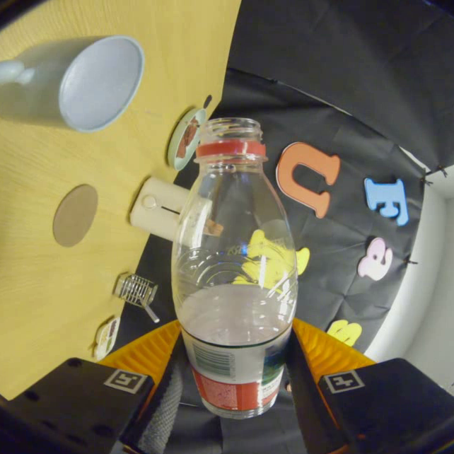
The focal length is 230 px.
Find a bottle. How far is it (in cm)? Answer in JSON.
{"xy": [234, 249], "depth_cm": 9.1}
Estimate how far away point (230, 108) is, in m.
0.864
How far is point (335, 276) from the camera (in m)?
1.009
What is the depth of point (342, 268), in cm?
101.9
